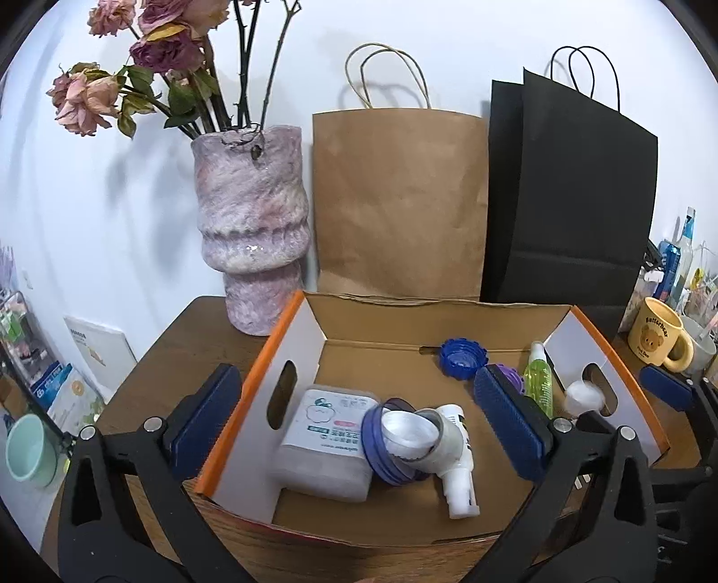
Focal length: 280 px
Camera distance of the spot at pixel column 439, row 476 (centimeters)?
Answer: 15.5 centimeters
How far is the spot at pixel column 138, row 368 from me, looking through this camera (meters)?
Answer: 0.248 meters
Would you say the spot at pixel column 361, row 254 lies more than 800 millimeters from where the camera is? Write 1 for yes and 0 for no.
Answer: 0
